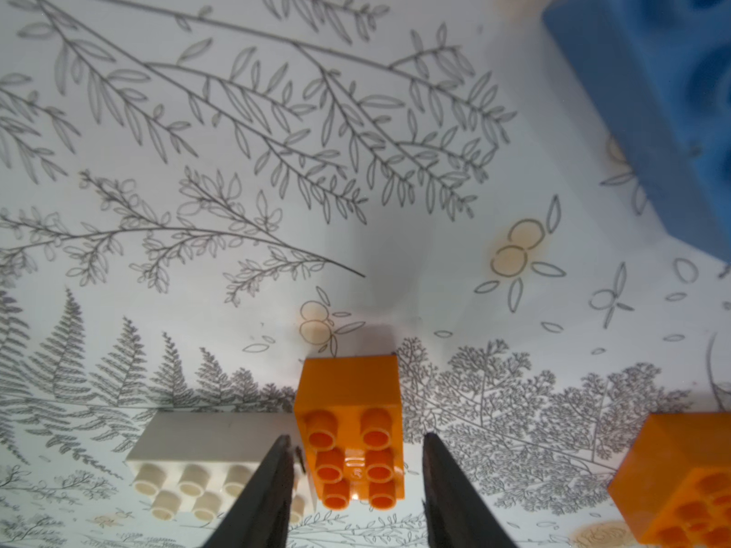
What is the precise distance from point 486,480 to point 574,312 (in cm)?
8.5

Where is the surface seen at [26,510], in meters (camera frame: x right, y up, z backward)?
(-0.183, -0.118, -0.156)

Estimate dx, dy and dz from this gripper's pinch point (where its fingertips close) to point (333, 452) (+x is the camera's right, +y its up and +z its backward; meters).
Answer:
(-0.007, -0.001, -0.001)

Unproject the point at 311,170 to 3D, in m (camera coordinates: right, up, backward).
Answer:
(-0.013, 0.024, -0.075)

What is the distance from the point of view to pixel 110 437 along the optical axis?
4.97 inches

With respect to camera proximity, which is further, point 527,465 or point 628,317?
point 527,465

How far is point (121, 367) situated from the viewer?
0.351 feet

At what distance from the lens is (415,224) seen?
82 millimetres

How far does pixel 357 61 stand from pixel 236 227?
0.157 feet

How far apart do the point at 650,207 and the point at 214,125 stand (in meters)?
0.11

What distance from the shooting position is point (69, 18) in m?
0.06

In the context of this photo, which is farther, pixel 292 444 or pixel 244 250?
pixel 292 444

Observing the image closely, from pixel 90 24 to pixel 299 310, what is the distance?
7.7 cm

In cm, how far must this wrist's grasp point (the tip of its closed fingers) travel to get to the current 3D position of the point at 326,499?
2.5

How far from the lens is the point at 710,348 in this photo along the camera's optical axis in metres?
0.10

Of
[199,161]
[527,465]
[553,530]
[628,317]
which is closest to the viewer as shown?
[199,161]

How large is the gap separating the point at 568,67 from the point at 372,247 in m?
0.06

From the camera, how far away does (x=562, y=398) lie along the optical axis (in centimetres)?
11.2

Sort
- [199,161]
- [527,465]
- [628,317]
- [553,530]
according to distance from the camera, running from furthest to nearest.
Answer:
[553,530] > [527,465] > [628,317] > [199,161]

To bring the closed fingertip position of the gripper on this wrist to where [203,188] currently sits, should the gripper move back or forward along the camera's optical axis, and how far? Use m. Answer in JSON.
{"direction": "back", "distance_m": 0.018}

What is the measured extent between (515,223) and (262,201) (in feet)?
0.21

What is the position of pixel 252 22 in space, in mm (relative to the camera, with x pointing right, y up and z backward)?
(-23, 48, -62)

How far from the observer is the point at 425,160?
2.93 inches

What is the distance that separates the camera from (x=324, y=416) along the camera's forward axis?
0.09 m

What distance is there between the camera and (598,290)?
9.1 centimetres

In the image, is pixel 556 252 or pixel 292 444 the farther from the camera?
pixel 292 444

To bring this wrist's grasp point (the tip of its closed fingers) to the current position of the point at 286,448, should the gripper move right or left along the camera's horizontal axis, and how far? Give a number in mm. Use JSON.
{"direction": "left", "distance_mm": 19}
